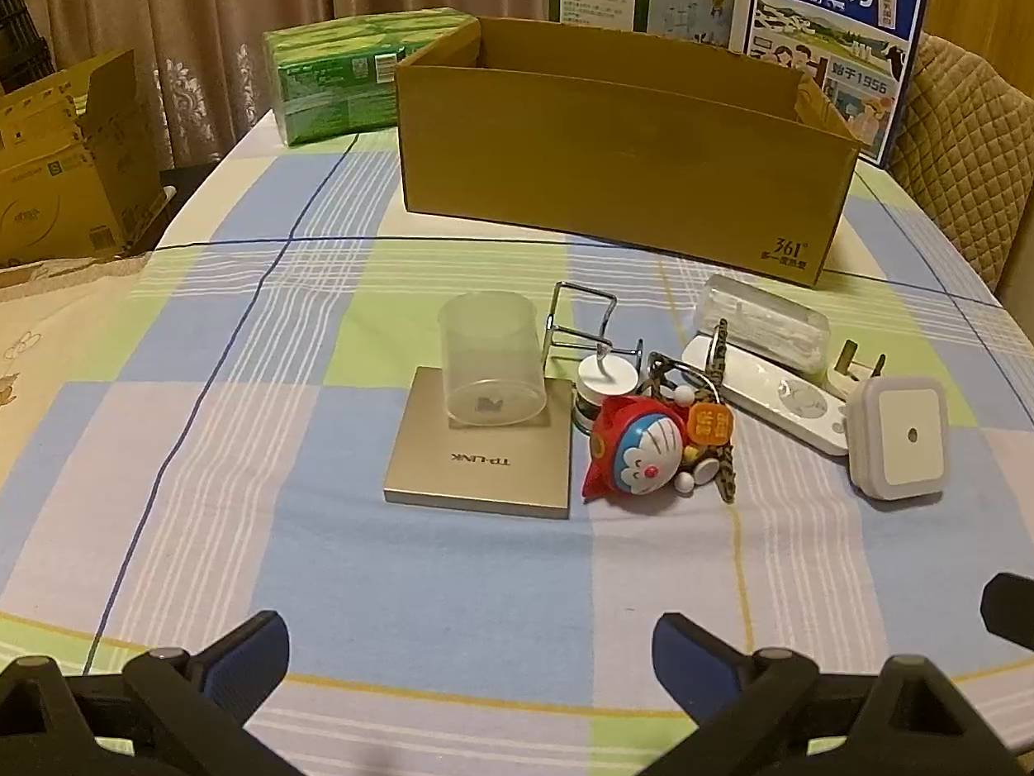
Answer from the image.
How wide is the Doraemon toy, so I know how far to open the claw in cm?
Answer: 4.2 centimeters
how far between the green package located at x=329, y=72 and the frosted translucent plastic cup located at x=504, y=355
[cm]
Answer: 43.3 centimeters
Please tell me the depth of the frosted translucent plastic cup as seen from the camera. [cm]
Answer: 31.5 centimeters
